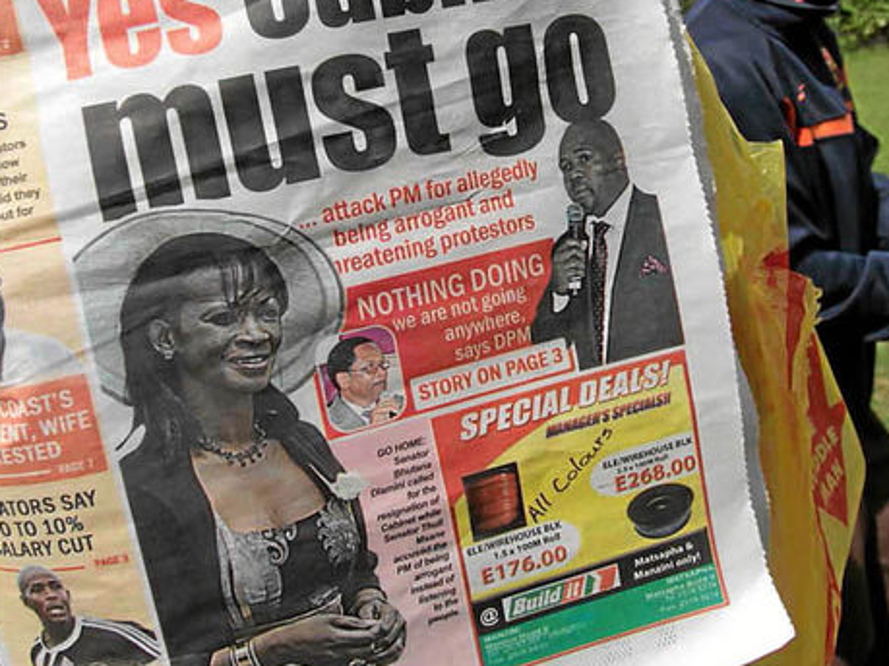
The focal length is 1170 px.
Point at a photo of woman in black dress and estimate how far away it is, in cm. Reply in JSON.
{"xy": [237, 477], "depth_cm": 41.0}
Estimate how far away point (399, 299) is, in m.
0.415
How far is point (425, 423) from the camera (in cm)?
42.4
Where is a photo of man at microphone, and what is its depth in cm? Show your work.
Location: (607, 258)
Edge pixels: (595, 121), (614, 361)
Apparent span = √((614 − 595)² + (361 − 121)²) = 241 px
Physical span ≈ 9.0 cm
Distance = focal length × physical span / apparent span = 1170 × 9.0 / 241 = 43.7 cm
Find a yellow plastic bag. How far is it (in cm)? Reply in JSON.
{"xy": [785, 432], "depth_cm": 51.5}
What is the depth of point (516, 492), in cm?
43.3
